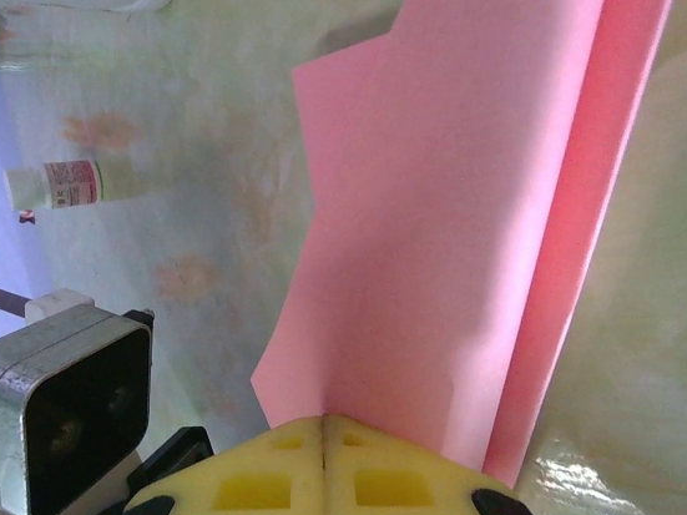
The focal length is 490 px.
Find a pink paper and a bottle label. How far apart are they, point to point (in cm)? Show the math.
Pink paper: at (453, 262), depth ≈ 8.8 cm
Bottle label: at (74, 181), depth ≈ 29.9 cm
Offset in the image plane ≈ 17.9 cm
Depth offset = 29.9 − 8.8 = 21.1 cm
Total distance = √(offset in the image plane² + depth offset²) = √(17.9² + 21.1²) = 27.7 cm
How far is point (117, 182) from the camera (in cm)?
28.0
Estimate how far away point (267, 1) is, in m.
0.129
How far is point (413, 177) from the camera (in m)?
0.092
